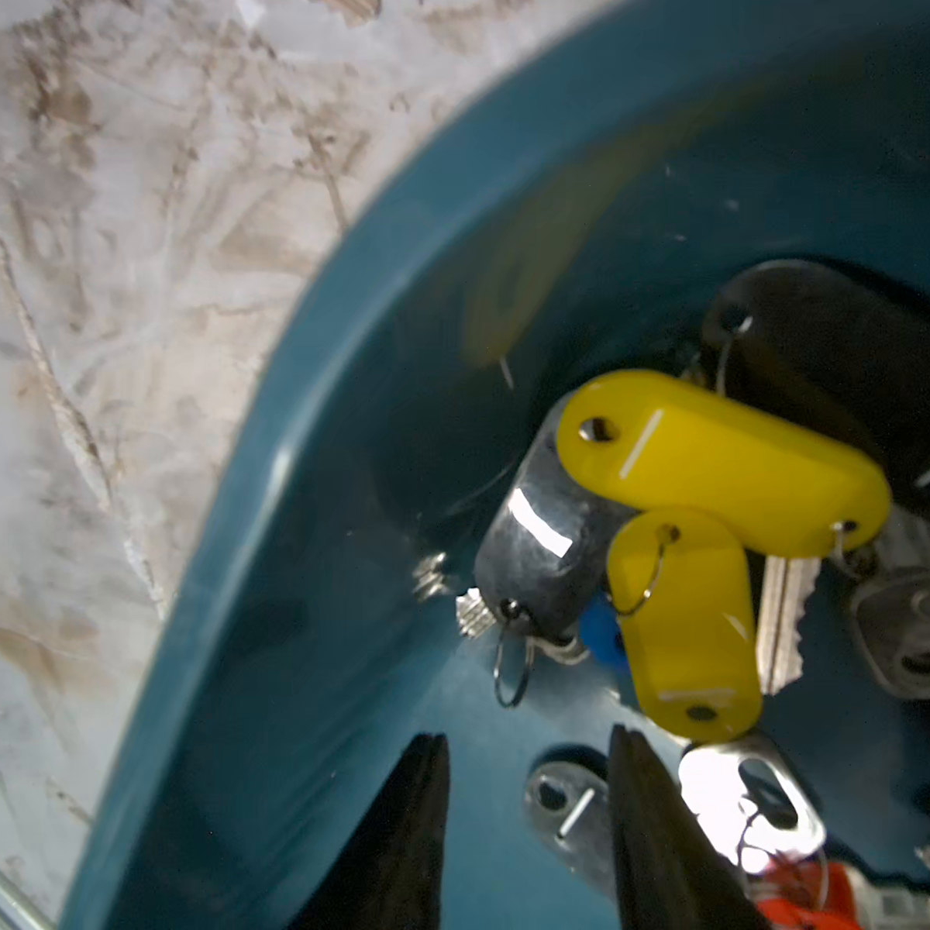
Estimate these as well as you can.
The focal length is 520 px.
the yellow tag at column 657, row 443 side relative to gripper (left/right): right
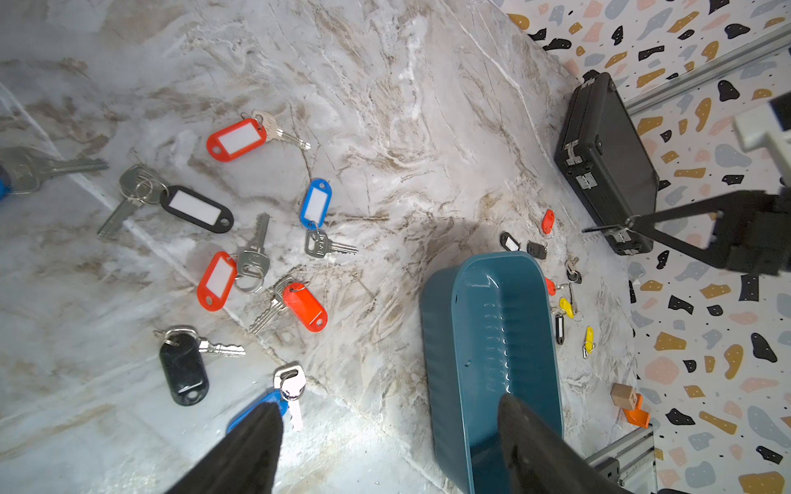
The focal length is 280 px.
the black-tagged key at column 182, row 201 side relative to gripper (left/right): left
